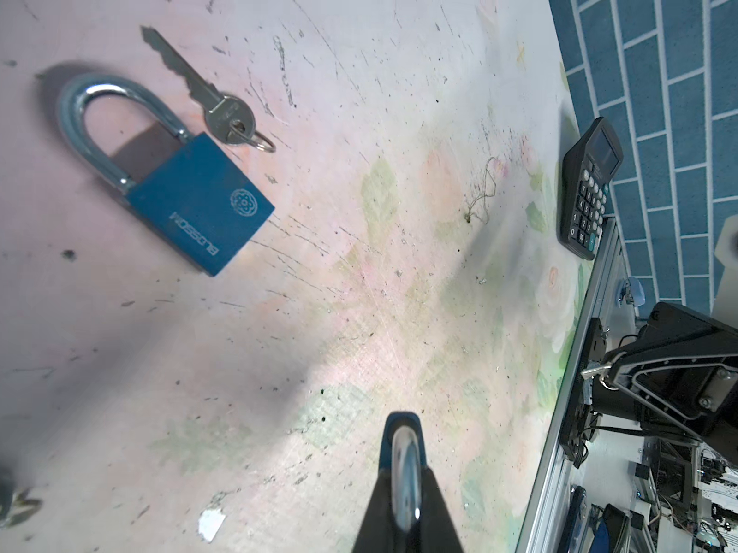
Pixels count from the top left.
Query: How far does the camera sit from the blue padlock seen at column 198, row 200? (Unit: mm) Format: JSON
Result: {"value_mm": 113}
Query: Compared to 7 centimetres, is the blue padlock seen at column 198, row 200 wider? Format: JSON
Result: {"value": false}
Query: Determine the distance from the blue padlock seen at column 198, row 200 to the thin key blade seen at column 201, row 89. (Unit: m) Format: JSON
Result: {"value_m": 0.047}
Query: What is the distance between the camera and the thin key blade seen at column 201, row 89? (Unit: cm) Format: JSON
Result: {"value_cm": 12.4}
